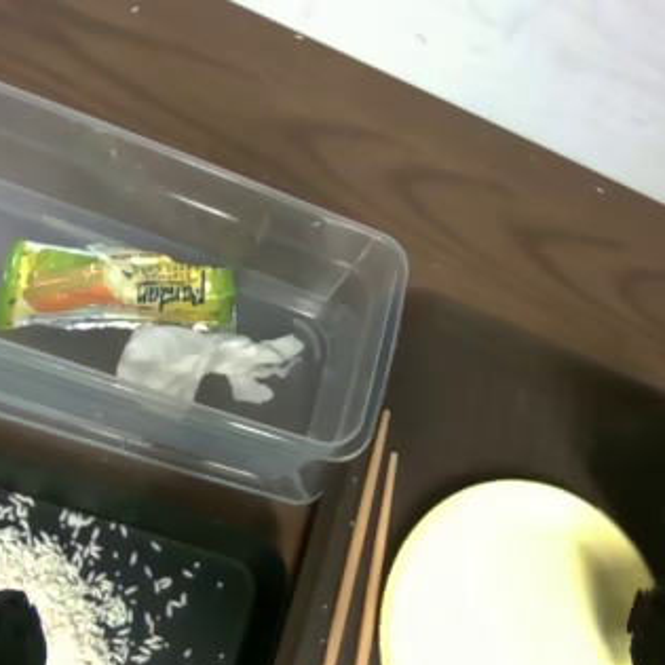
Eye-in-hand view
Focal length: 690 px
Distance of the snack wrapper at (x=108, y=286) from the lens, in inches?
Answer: 16.1 inches.
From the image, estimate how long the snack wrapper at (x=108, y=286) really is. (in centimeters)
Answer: 13.1 centimeters.
